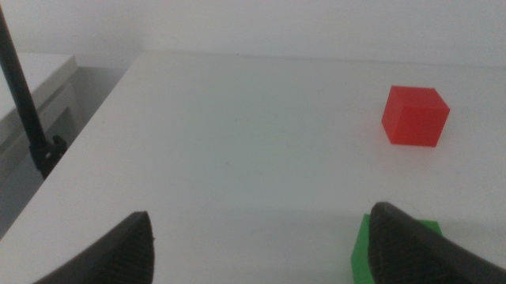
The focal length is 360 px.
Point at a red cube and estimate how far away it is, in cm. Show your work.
Pixel: (415, 116)
Edges: (383, 114), (447, 118)
Size in pixels = √((447 - 383)² + (118 - 114)²) = 64 px
Real size ≈ 7.5 cm
Depth = focal length · real size / size in pixels = 360 · 7.5 / 64 = 42.2 cm
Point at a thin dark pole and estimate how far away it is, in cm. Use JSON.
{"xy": [23, 102], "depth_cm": 42.8}
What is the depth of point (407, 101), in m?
0.399
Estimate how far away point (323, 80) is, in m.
0.570
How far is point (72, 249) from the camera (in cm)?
28.9
